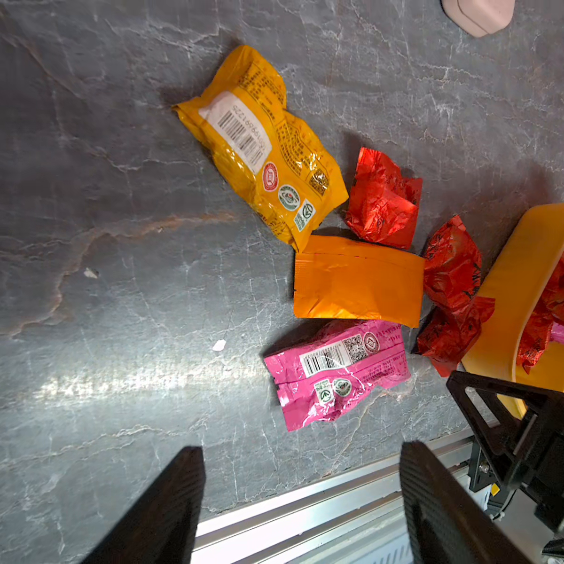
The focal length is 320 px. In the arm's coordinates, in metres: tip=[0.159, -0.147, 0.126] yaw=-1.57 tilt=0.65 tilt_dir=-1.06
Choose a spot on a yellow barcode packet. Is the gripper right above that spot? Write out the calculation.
Yellow barcode packet: at (276, 165)
Spot straight below the gripper: (194, 340)
Offset right in the image ~ 0.046 m
Offset up in the image ~ 0.096 m
Image right, in the arm's axes = (cos(yaw), sin(yaw)) = (cos(-1.57), sin(-1.57)) = (0.001, -1.000)
Image up, in the arm's axes = (-sin(yaw), cos(yaw)) = (1.000, 0.001)
Move = offset right * image right + offset up * image up = 0.046 * (0.001, -1.000) + 0.096 * (1.000, 0.001) = (0.096, -0.046) m
Goal = tip + move = (0.159, -0.147) + (0.096, -0.046) = (0.255, -0.193) m
Distance to move = sqrt(0.096**2 + (-0.046)**2) = 0.106 m
Lined up (within 0.02 m)? 0.106 >= 0.02, so no
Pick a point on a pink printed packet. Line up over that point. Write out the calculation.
Pink printed packet: at (326, 372)
Spot straight below the gripper: (194, 340)
Offset right in the image ~ 0.080 m
Offset up in the image ~ -0.030 m
Image right, in the arm's axes = (cos(yaw), sin(yaw)) = (cos(-1.57), sin(-1.57)) = (0.001, -1.000)
Image up, in the arm's axes = (-sin(yaw), cos(yaw)) = (1.000, 0.001)
Move = offset right * image right + offset up * image up = 0.080 * (0.001, -1.000) + (-0.030) * (1.000, 0.001) = (-0.030, -0.080) m
Goal = tip + move = (0.159, -0.147) + (-0.030, -0.080) = (0.129, -0.227) m
Distance to move = sqrt((-0.030)**2 + (-0.080)**2) = 0.085 m
Lined up already (within 0.02 m)? 0.085 >= 0.02, so no
